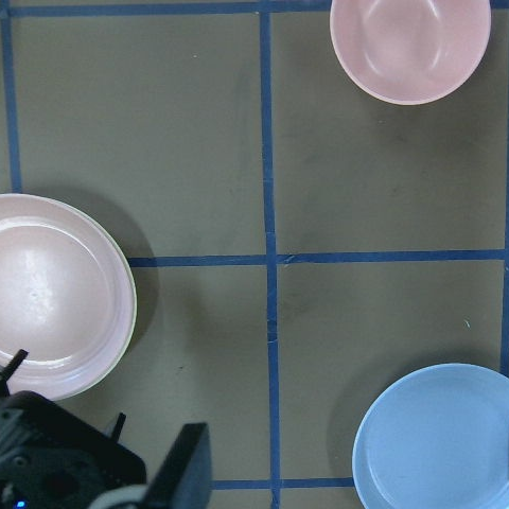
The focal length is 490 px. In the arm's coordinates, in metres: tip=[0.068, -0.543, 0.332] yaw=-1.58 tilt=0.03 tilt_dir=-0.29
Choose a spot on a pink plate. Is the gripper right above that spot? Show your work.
Pink plate: pixel (57, 297)
Spot straight below the gripper: (330, 290)
Error right in the image ≈ -0.272 m
Error up in the image ≈ 0.000 m
Image right, in the arm's axes = (cos(yaw), sin(yaw)) = (cos(-1.58), sin(-1.58)) = (-0.009, -1.000)
Image up, in the arm's axes = (-sin(yaw), cos(yaw)) = (1.000, -0.009)
Move = error right × image right + error up × image up = -0.272 × (-0.009, -1.000) + 0.000 × (1.000, -0.009) = (0.002, 0.272) m
Target = tip + move = (0.068, -0.543) + (0.002, 0.272) = (0.070, -0.271) m
Distance to move = √(0.002² + 0.272²) = 0.272 m
Lined up (within 0.02 m)? 0.272 ≥ 0.02, so no
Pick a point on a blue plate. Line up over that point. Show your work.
Blue plate: pixel (432, 439)
Spot straight below the gripper: (330, 290)
Error right in the image ≈ 0.103 m
Error up in the image ≈ -0.159 m
Image right, in the arm's axes = (cos(yaw), sin(yaw)) = (cos(-1.58), sin(-1.58)) = (-0.009, -1.000)
Image up, in the arm's axes = (-sin(yaw), cos(yaw)) = (1.000, -0.009)
Move = error right × image right + error up × image up = 0.103 × (-0.009, -1.000) + (-0.159) × (1.000, -0.009) = (-0.160, -0.102) m
Target = tip + move = (0.068, -0.543) + (-0.160, -0.102) = (-0.092, -0.645) m
Distance to move = √((-0.160)² + (-0.102)²) = 0.190 m
Already lined up (within 0.02 m)? 0.190 ≥ 0.02, so no
